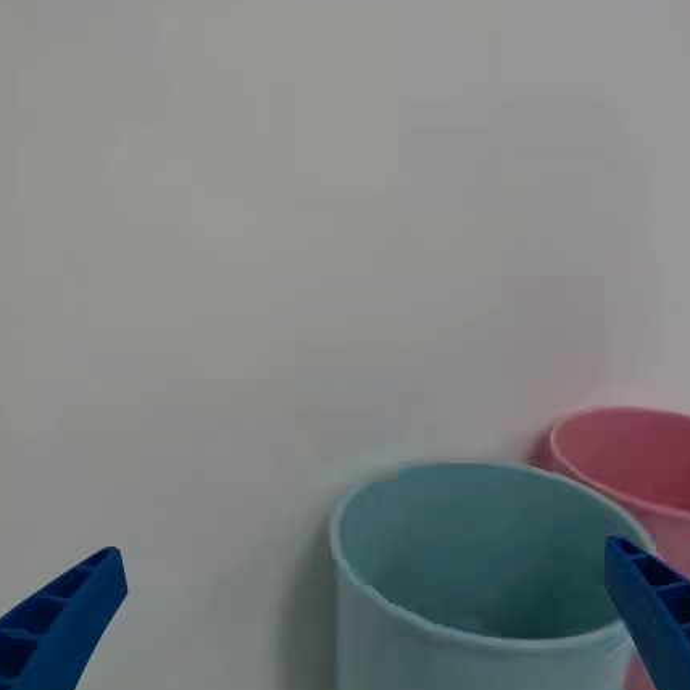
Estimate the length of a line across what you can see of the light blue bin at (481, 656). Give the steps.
Actual size: about 14.3 cm
Edges: (339, 679), (623, 679)
Size in the image = 623 - 339 = 284 px
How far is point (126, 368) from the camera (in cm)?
28.6
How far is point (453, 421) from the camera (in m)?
0.413
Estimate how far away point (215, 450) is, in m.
0.324
